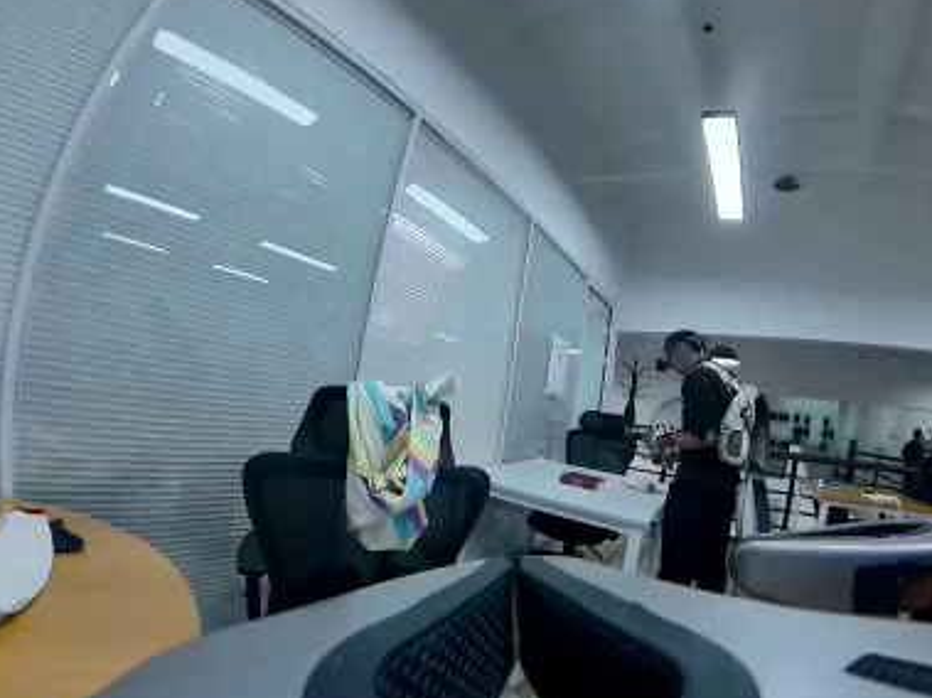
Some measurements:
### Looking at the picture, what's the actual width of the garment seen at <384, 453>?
154mm

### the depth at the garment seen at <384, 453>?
607mm

